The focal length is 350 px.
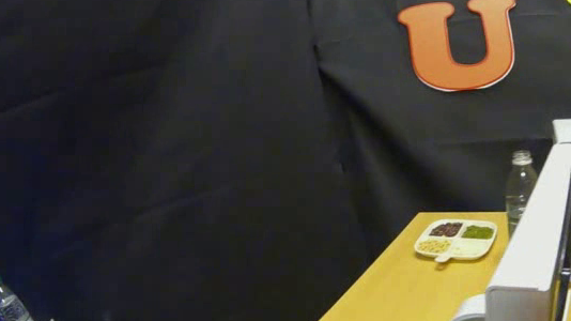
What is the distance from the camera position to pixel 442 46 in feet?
2.508

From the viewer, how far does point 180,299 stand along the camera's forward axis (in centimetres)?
71.5

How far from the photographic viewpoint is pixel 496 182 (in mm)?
720

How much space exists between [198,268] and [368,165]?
0.538m

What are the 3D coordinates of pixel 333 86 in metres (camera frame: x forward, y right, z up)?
(0.929, 0.120, 0.233)

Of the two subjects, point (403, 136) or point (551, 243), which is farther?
point (403, 136)

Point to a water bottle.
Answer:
[520,187]

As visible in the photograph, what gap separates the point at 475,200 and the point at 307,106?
0.519 metres

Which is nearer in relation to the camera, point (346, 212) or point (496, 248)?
point (496, 248)

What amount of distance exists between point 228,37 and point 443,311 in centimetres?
80.4

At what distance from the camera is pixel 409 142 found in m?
0.838

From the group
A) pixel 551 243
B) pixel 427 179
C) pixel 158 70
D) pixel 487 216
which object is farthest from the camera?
pixel 427 179

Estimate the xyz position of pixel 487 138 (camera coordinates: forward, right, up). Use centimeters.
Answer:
(72.5, 48.2, 7.2)

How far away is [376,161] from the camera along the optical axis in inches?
35.65

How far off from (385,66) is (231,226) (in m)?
0.590

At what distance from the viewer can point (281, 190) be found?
0.848 metres

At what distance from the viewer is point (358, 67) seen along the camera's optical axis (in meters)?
0.882

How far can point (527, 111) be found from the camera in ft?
2.172
